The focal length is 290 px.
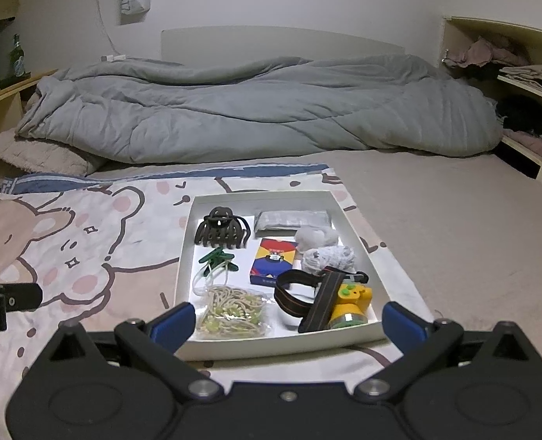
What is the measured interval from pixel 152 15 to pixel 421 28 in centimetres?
130.3

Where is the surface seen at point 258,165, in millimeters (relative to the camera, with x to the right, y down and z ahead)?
(-34, -141, 752)

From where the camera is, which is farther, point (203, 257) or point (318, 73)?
point (318, 73)

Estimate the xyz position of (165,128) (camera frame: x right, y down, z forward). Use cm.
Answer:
(-30.7, -26.5, 77.9)

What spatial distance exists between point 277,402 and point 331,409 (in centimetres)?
1.1

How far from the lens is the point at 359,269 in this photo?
43.3cm

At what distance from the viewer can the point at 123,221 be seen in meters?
0.54

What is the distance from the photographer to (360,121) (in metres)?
0.85

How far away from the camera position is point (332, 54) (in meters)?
1.16

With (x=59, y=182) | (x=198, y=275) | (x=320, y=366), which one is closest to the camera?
(x=320, y=366)

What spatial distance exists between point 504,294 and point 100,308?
0.68 m

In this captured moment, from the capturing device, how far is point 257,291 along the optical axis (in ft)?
1.28

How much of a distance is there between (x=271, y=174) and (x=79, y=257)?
0.47 m

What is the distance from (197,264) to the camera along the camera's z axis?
45.4 cm

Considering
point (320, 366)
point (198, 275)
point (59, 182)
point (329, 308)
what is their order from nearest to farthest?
point (320, 366) → point (329, 308) → point (198, 275) → point (59, 182)

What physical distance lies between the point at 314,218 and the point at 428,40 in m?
1.35

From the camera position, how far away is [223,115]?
0.81 meters

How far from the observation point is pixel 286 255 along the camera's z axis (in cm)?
44.5

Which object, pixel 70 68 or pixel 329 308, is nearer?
pixel 329 308

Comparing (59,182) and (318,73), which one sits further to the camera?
(318,73)

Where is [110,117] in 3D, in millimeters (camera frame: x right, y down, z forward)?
(-482, -307, 737)

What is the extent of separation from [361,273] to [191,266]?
0.847 feet

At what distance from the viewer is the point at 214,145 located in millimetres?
788
